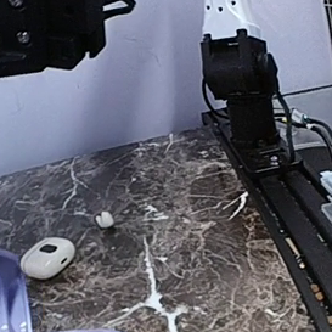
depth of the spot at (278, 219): 15.9 inches
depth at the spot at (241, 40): 18.9 inches
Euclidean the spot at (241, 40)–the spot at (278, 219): 8.4 inches
